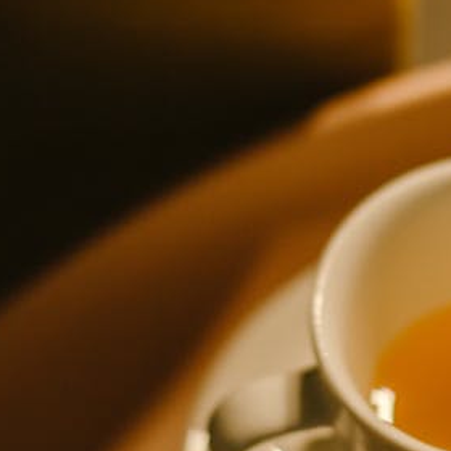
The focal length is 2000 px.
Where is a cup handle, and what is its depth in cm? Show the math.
Position in the image: (279, 435)
Opposite edges: (206, 430), (350, 438)
Span in pixels = √((350 - 206)² + (438 - 430)²) = 144 px
Actual span ≈ 3.1 cm
Depth = focal length × actual span / span in pixels = 2000 × 3.1 / 144 = 43.1 cm
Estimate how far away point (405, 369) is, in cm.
48.3
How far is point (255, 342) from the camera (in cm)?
49.8
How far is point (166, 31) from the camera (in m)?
0.55
